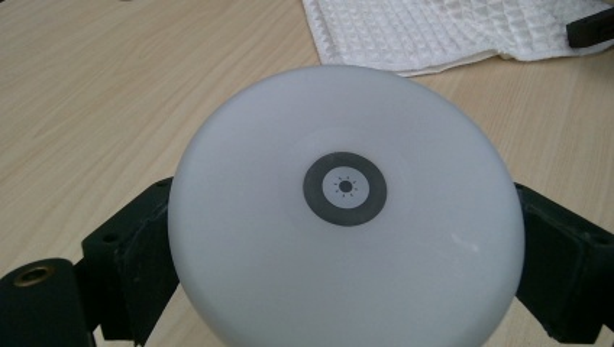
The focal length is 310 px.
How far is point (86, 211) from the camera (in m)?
0.20
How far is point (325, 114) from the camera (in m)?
0.07
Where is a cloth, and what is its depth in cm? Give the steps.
Location: (411, 38)
Edges: (314, 37), (565, 37)
Span in pixels = 565 - 314 = 251 px
Real span: about 21.2 cm
Distance from the camera = focal length * real span / span in pixels = 310 * 21.2 / 251 = 26.2 cm
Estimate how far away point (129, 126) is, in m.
0.23
